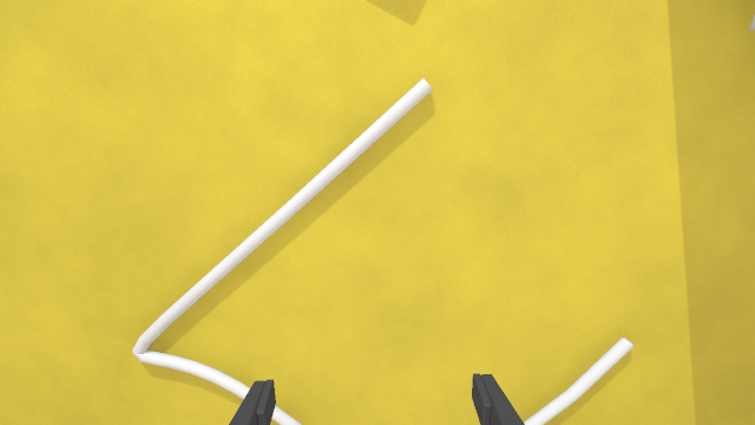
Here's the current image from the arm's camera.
Must the jaws be moved left so they line up with the spot at pixel (710, 162)?
Answer:
No.
Compute the x-y correction (end-effector frame, no approach) needed to point the gripper at the spot at pixel (383, 417). Give it in cm.
Answer:
right by 0.6, down by 7.0
I'm trying to aim at the spot at pixel (212, 141) — tell me the sideways and up/down shift. Give it in cm.
Answer:
left by 6.9, up by 7.1
